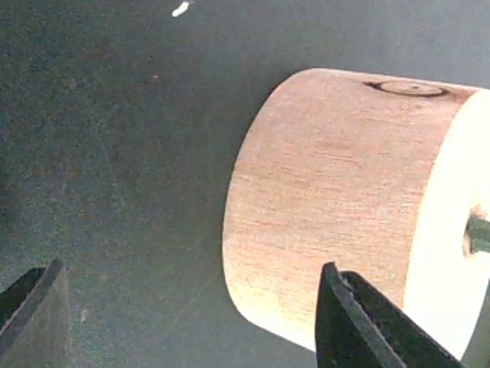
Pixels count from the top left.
How far must I push the gripper forward so the fingertips line up with the wooden disc @ (362, 171)? Spell it out.
Four centimetres
Looking at the gripper, is the wooden disc @ (362, 171) off to its left or its right?
Right
